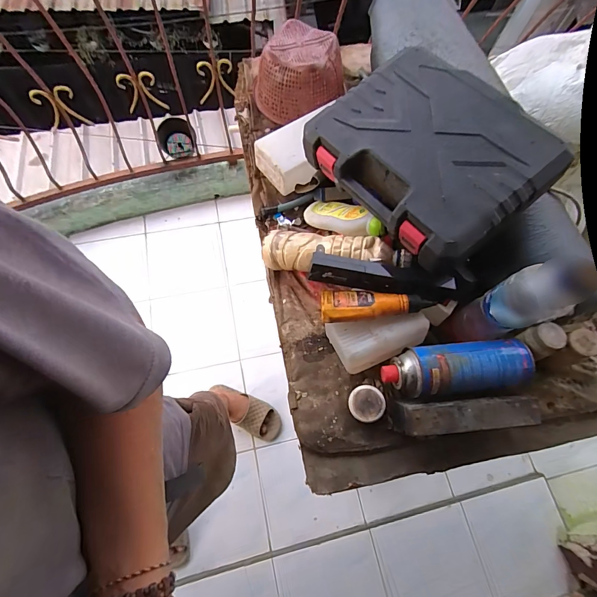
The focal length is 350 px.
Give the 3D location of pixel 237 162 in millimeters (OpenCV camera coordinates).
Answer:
(-252, -561, 1427)

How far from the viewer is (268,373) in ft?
4.049

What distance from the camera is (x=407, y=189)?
1.560 ft

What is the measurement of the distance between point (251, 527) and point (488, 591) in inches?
28.30

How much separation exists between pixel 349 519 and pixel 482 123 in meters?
1.103

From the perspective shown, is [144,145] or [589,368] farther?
[144,145]

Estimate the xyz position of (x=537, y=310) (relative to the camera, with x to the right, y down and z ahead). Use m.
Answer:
(0.280, 0.014, 0.405)

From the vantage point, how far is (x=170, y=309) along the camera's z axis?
132.2 cm

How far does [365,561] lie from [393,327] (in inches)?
36.42

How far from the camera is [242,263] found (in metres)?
1.414

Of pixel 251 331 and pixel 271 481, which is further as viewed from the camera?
pixel 251 331

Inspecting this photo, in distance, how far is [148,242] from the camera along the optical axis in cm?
143.4

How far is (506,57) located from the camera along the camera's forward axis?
3.485 ft

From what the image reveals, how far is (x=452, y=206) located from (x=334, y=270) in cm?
17.2

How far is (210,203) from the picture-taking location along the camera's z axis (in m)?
1.523

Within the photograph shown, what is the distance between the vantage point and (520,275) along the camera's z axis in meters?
0.415

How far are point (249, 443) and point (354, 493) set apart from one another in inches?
14.57

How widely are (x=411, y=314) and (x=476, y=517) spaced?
95.5 centimetres

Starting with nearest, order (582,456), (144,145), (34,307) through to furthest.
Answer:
(34,307), (582,456), (144,145)

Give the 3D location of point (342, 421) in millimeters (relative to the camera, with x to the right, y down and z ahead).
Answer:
(61, 173, 485)

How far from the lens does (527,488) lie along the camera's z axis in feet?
3.632

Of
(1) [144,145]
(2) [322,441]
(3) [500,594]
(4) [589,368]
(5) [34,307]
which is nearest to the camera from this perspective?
(5) [34,307]

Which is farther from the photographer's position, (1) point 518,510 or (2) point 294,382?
(1) point 518,510
